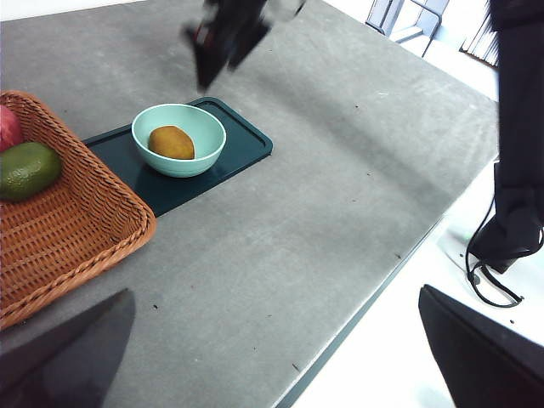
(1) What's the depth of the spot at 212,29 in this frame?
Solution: 45.1cm.
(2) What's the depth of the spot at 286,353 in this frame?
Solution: 40.7cm.
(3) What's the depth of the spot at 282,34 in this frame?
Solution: 91.6cm.
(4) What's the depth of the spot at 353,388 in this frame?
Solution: 40.0cm.
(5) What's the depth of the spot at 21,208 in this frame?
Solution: 43.7cm.
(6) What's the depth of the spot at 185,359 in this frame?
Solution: 37.9cm.
